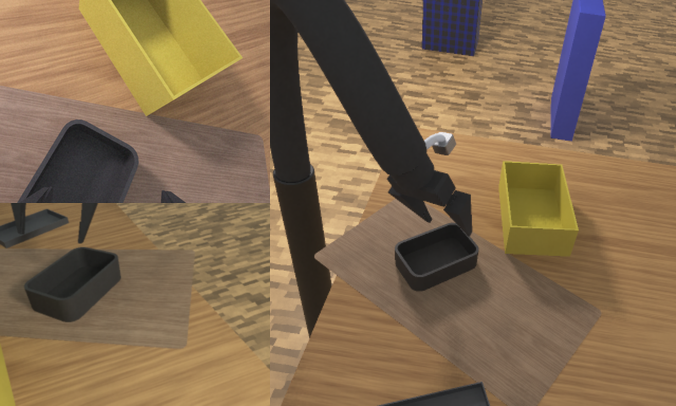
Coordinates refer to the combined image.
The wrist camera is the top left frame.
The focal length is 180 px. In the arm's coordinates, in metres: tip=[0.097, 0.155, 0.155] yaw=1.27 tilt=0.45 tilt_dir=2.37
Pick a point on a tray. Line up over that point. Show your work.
Tray: at (84, 179)
Going straight down, the gripper lands at: (90, 182)
Offset right in the picture ≈ -0.008 m
Offset up in the picture ≈ 0.003 m
Picture right, in the arm's axes = (cos(yaw), sin(yaw)) = (cos(1.27), sin(1.27)) = (0.296, 0.955)
Picture up, in the arm's axes = (-sin(yaw), cos(yaw)) = (-0.955, 0.296)
Move = offset right × picture right + offset up × picture up = -0.008 × (0.296, 0.955) + 0.003 × (-0.955, 0.296) = (-0.005, -0.007) m
Goal = tip + move = (0.097, 0.155) + (-0.005, -0.007) = (0.092, 0.148) m
Distance to move = √((-0.005)² + (-0.007)²) = 0.009 m
Lined up before the move (within 0.02 m)? 0.009 < 0.02, so yes
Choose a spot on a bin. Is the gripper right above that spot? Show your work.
Bin: at (164, 39)
Going straight down, the gripper lands at: (90, 182)
Offset right in the picture ≈ 0.119 m
Offset up in the picture ≈ 0.242 m
Picture right, in the arm's axes = (cos(yaw), sin(yaw)) = (cos(1.27), sin(1.27)) = (0.296, 0.955)
Picture up, in the arm's axes = (-sin(yaw), cos(yaw)) = (-0.955, 0.296)
Move = offset right × picture right + offset up × picture up = 0.119 × (0.296, 0.955) + 0.242 × (-0.955, 0.296) = (-0.196, 0.185) m
Goal = tip + move = (0.097, 0.155) + (-0.196, 0.185) = (-0.099, 0.340) m
Distance to move = √((-0.196)² + 0.185²) = 0.270 m
Lined up (within 0.02 m)? 0.270 ≥ 0.02, so no
